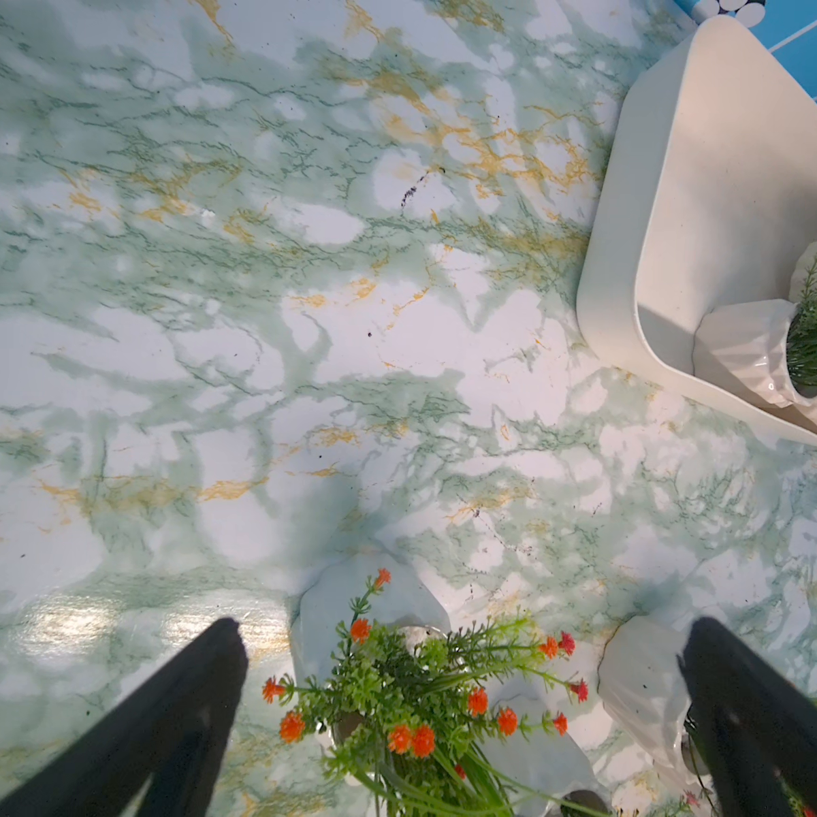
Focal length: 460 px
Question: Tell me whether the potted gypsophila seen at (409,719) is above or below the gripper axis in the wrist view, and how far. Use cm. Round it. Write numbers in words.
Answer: Down nine centimetres

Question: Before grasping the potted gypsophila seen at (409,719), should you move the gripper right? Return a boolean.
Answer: False

